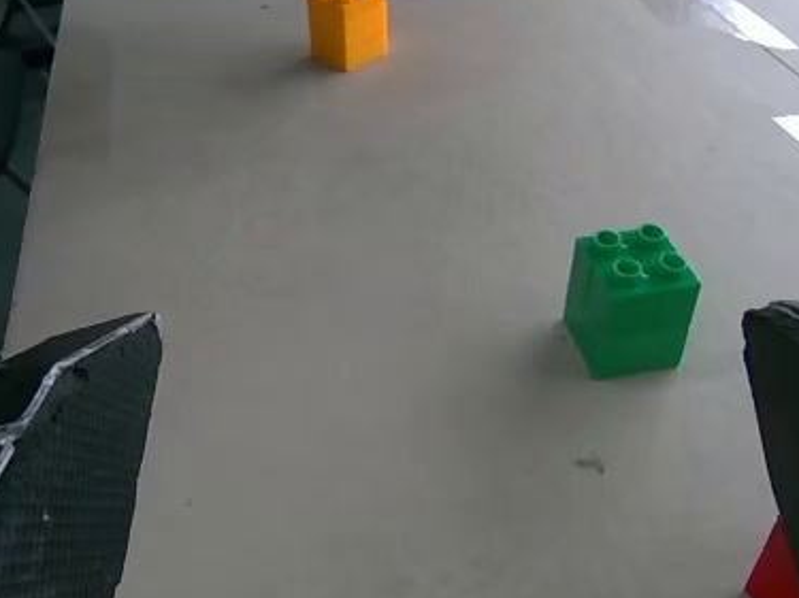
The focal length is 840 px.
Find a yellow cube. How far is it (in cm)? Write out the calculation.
Location: (346, 7)
Edges: (310, 23), (386, 23)
Apparent size = 386 - 310 = 76 px
Physical size ≈ 4.0 cm
Depth = focal length * physical size / apparent size = 840 * 4.0 / 76 = 44.2 cm
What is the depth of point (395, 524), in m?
0.230
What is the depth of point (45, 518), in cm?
6.8
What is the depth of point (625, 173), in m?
0.361
